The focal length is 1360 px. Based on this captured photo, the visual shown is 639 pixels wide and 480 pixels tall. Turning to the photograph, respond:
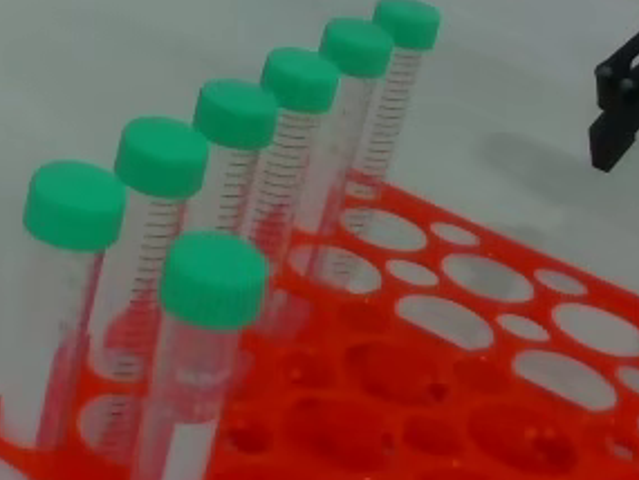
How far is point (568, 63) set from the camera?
0.782 m

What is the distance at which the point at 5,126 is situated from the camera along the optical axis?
54.9 cm

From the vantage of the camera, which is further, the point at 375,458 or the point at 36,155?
the point at 36,155

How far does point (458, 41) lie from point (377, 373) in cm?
42.6

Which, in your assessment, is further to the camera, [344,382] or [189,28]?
[189,28]

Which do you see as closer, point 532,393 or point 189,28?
point 532,393

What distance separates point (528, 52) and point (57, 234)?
1.783 ft

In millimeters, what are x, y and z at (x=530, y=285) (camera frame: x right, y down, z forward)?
(65, 14, 439)

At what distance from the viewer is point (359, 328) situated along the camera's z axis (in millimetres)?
391

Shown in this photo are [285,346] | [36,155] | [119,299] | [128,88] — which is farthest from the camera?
[128,88]

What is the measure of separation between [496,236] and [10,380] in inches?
7.99

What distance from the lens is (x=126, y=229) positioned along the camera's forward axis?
1.024ft

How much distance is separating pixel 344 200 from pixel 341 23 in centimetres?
6.5

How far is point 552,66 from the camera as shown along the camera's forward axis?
2.533 feet

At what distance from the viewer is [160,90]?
2.026 ft

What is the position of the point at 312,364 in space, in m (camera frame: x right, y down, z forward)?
(-0.002, 0.033, 0.369)

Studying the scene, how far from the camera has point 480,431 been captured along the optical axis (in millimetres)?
367

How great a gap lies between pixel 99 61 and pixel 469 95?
0.194m

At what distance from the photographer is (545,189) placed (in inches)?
24.86

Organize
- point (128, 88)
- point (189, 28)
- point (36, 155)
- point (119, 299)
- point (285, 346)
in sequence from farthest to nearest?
point (189, 28)
point (128, 88)
point (36, 155)
point (285, 346)
point (119, 299)

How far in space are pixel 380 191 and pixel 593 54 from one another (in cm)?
37.8

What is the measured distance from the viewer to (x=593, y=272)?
0.574 metres

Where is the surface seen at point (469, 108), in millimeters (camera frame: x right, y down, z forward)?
(74, -65, 691)
